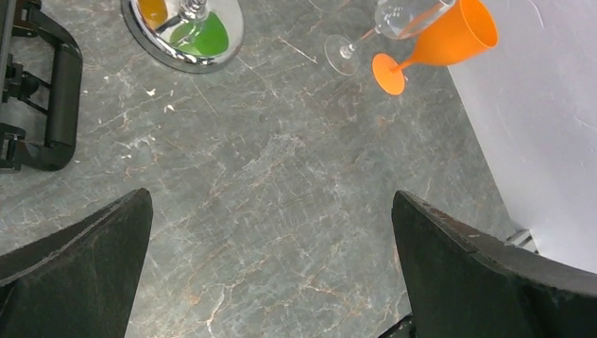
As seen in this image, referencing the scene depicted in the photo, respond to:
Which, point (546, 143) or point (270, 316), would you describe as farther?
point (546, 143)

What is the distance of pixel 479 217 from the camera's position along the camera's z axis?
2.370 ft

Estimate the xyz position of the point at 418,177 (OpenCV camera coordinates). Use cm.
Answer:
(18.9, 1.3, 65.2)

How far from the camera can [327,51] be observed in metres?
0.605

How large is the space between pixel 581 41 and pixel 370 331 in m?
0.575

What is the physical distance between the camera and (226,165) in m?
0.453

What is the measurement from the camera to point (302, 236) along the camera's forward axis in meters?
0.489

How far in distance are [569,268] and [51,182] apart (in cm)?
37.5

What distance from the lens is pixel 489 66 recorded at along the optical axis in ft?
2.576

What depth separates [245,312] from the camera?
1.383 feet

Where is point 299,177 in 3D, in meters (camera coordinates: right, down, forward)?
(0.001, 0.011, 0.510)

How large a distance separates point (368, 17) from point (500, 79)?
0.943 feet

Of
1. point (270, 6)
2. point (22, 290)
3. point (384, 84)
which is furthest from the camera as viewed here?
point (384, 84)

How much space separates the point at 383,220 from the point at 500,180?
0.340 metres

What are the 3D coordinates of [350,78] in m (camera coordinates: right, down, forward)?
(0.079, -0.137, 0.619)

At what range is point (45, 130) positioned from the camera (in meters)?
0.334

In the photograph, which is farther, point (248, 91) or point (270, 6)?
point (270, 6)

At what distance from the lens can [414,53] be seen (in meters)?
0.621

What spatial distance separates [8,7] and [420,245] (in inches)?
14.27

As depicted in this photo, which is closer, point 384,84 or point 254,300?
point 254,300

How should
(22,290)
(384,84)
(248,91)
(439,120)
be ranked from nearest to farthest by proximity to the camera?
(22,290), (248,91), (384,84), (439,120)

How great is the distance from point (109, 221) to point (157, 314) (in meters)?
0.297

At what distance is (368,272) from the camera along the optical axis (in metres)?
0.536
